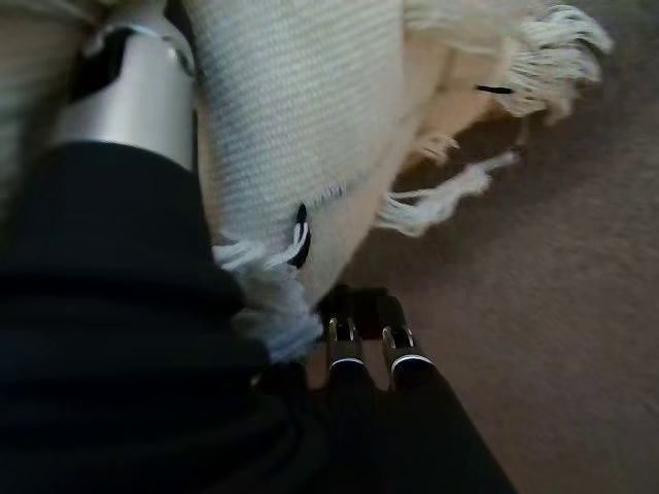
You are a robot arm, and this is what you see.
point-to-point distance point <513, 290>–point <586, 428> (cm) = 9.3
camera range to point <567, 417> (cm) = 19.5
point <586, 428> depth from viewpoint (cm) = 19.2
depth reading for point <513, 290> (cm) = 18.5
